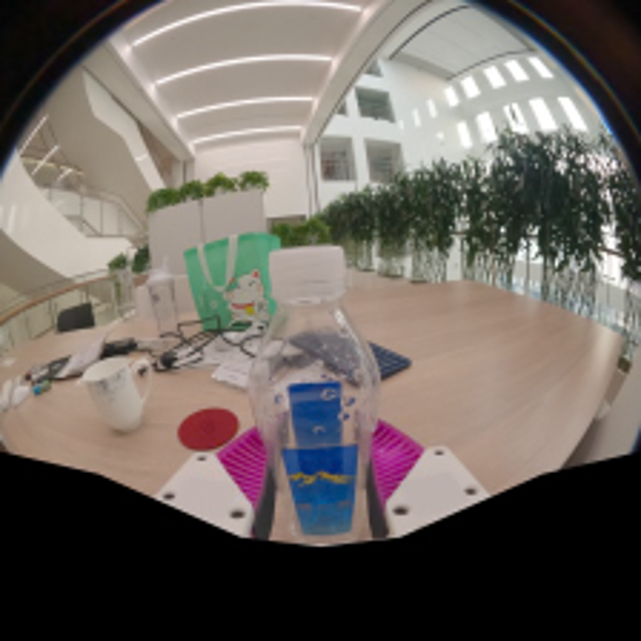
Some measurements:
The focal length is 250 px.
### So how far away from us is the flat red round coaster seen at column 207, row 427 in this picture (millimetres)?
286 mm.

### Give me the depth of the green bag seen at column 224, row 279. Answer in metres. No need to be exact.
0.64 m.

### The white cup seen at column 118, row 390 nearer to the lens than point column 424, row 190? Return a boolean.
True

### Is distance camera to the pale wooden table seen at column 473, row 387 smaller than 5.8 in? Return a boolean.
False

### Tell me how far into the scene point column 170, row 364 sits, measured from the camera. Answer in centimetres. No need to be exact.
46 cm.

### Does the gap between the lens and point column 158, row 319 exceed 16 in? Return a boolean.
True

